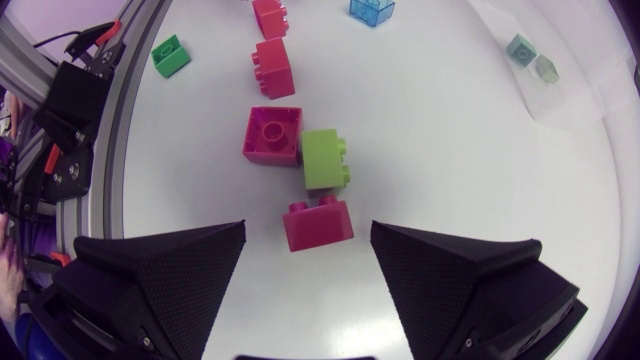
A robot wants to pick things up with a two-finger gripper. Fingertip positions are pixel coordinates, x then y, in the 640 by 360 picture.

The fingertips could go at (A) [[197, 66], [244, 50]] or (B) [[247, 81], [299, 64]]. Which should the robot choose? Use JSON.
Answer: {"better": "B", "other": "misses"}

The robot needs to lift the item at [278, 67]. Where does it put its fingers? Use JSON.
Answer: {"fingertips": [[245, 85], [304, 68]]}

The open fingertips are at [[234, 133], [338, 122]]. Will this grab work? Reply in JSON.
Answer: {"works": false, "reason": "slips"}

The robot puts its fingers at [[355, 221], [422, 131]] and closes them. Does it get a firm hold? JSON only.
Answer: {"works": false, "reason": "finger_hits_object"}

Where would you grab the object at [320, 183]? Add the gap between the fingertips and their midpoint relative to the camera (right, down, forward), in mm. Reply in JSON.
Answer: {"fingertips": [[262, 199], [378, 193]], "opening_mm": 71, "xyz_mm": [6, 17, 134]}

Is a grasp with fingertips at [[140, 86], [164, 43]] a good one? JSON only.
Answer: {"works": false, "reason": "slips"}

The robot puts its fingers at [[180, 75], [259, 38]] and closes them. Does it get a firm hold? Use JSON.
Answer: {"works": false, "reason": "misses"}

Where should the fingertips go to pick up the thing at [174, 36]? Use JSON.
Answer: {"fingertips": [[152, 77], [195, 44]]}

